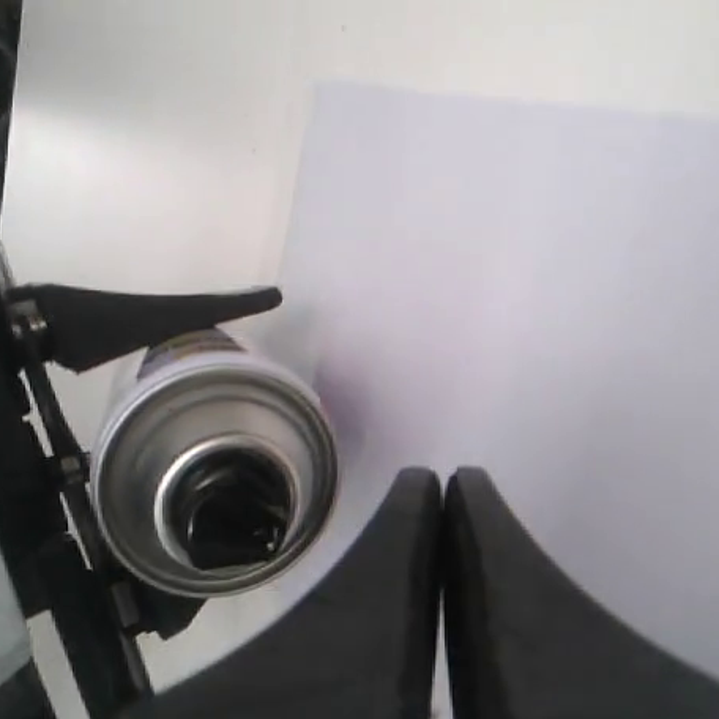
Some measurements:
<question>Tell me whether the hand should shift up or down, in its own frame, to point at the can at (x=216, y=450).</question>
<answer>down</answer>
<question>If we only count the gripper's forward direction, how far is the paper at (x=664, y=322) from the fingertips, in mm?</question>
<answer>78 millimeters</answer>
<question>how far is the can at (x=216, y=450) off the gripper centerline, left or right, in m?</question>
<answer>0.059 meters to the left</answer>
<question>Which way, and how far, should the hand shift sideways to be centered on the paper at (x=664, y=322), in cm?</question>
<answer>5.6 centimeters to the right</answer>
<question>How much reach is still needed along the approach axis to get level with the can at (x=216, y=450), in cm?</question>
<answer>9.0 centimeters</answer>
